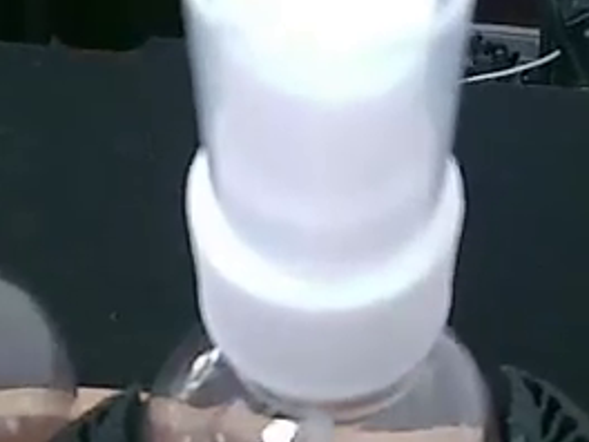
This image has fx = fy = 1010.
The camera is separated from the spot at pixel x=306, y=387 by 10.0 cm.
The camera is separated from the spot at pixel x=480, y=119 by 29.4 cm.
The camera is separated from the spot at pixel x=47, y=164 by 27.0 cm.
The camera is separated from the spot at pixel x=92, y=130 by 28.0 cm.
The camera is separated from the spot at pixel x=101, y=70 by 29.9 cm.
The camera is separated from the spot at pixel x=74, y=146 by 27.6 cm.
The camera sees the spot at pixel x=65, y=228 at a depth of 25.5 cm.
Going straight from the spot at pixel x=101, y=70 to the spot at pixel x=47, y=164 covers 4.1 cm.
